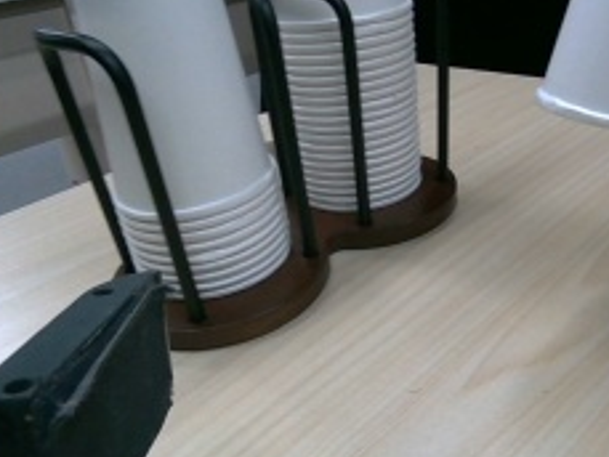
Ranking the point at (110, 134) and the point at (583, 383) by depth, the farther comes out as the point at (110, 134).
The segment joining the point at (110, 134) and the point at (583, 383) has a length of 20.5 centimeters.
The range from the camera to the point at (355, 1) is 26.4 centimeters.
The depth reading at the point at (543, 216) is 30.0 centimeters.
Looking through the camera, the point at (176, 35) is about 21.7 centimeters away.
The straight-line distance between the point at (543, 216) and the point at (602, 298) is 7.5 centimeters.
